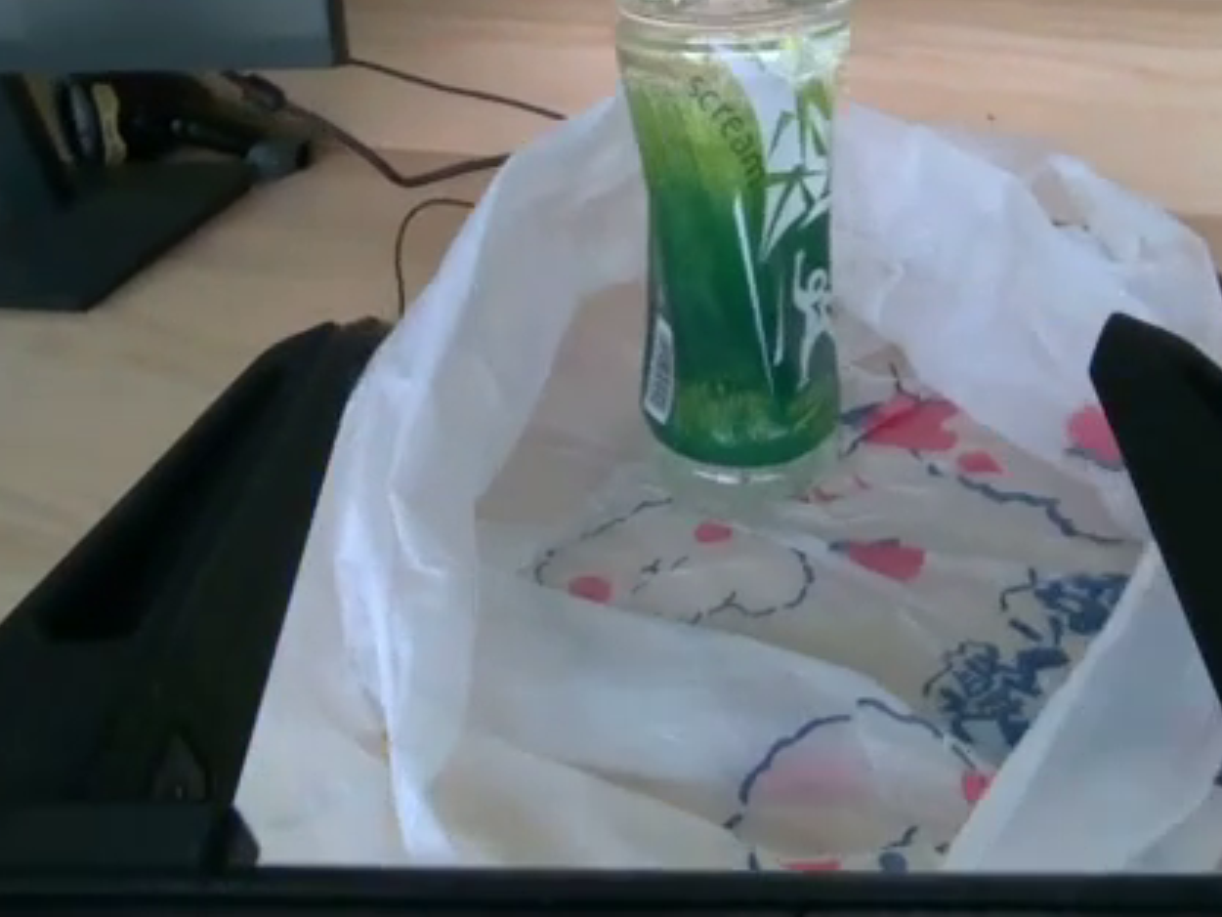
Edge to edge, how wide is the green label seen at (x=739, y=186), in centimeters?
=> roughly 5.2 centimeters
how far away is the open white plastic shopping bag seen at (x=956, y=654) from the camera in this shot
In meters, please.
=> roughly 0.268 meters
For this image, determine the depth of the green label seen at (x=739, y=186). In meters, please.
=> roughly 0.263 meters
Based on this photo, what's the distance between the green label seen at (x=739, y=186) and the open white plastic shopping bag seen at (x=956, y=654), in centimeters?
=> roughly 14.2 centimeters
